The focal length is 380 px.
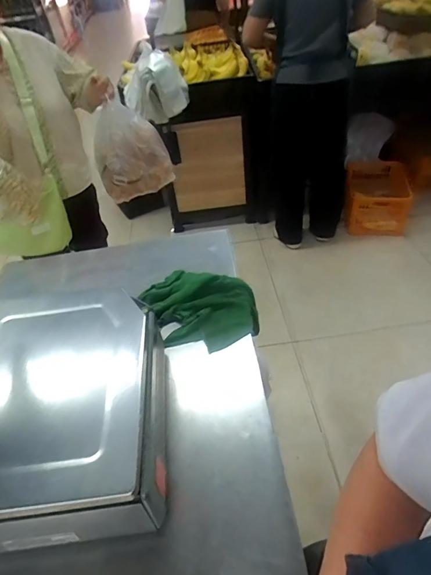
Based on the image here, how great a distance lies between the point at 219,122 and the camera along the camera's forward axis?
1.574m

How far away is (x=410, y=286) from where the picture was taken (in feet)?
6.469

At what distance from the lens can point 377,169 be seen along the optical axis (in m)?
2.241

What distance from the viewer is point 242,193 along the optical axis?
196.8 centimetres

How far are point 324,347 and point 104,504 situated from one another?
141.9 cm

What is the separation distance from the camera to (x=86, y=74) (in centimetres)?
110.1

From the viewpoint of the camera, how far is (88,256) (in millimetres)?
1006

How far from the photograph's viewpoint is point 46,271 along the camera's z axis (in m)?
1.005

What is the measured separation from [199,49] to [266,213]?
848 millimetres

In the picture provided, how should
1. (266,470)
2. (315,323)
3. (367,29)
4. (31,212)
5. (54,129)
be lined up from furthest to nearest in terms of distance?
1. (315,323)
2. (367,29)
3. (54,129)
4. (31,212)
5. (266,470)

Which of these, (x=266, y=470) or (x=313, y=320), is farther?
(x=313, y=320)

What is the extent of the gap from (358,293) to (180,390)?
148.2cm

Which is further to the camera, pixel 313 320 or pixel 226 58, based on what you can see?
pixel 313 320

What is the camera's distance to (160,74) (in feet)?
4.388

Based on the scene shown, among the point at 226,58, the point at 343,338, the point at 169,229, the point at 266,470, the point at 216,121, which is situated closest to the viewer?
the point at 266,470

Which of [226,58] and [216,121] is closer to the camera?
[226,58]

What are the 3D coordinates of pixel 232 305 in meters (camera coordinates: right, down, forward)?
(0.034, 0.036, 0.790)

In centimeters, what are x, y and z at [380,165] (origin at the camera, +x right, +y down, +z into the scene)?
(95.5, -70.3, 221.8)

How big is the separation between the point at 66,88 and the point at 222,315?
0.827 m

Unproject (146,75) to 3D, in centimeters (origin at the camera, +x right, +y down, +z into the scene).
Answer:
(-23.6, -72.7, 131.9)

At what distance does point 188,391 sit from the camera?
68.4 cm

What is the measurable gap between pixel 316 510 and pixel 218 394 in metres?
0.804

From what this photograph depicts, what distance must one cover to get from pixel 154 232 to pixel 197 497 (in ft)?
6.245
